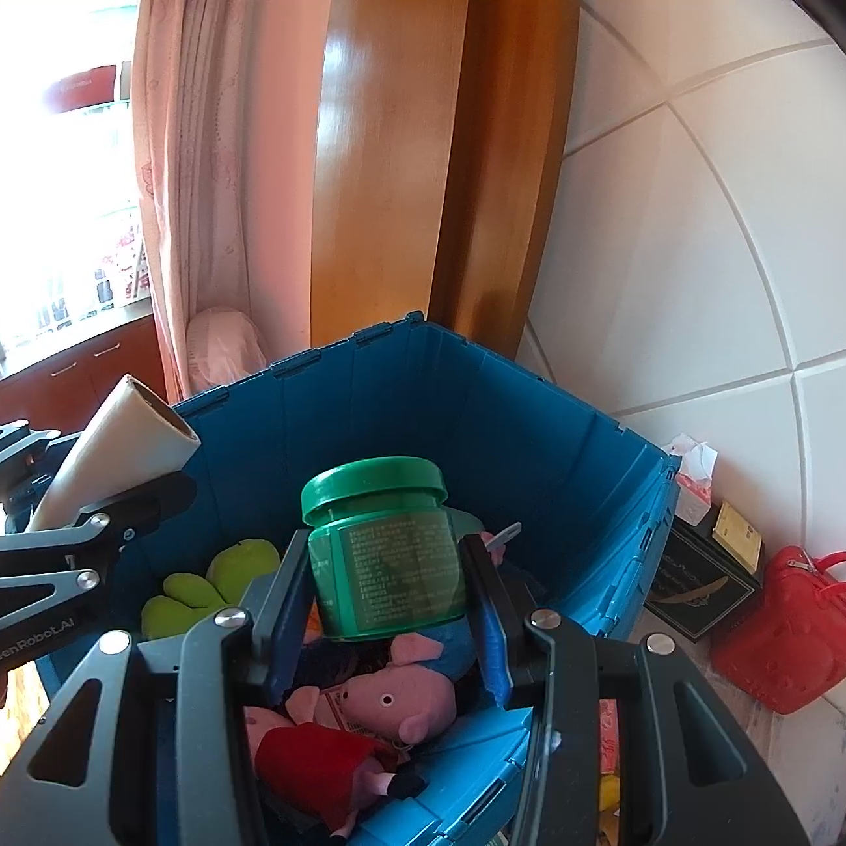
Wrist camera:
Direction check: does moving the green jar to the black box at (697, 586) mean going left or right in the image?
right
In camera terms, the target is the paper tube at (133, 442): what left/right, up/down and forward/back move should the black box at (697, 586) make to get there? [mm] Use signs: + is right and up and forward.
-579, 225, -314
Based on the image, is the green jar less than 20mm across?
no
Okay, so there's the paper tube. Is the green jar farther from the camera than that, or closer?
closer
